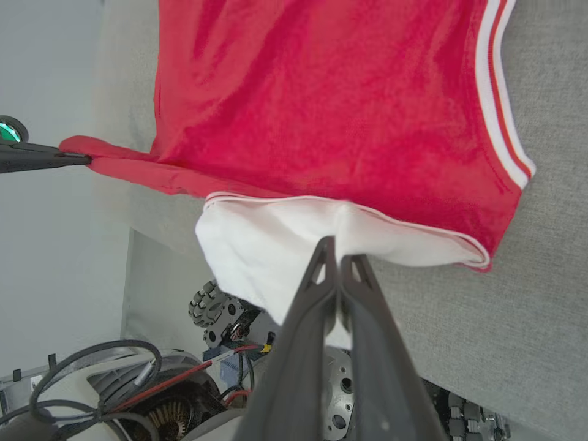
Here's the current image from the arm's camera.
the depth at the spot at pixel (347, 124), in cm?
~23.5 centimetres

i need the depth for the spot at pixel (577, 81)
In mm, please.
~141 millimetres

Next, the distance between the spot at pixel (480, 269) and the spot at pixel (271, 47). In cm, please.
~24.9 centimetres

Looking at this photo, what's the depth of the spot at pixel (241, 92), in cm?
~29.6 centimetres

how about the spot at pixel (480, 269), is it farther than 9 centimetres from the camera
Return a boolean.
true

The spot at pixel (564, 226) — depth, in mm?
~148 millimetres

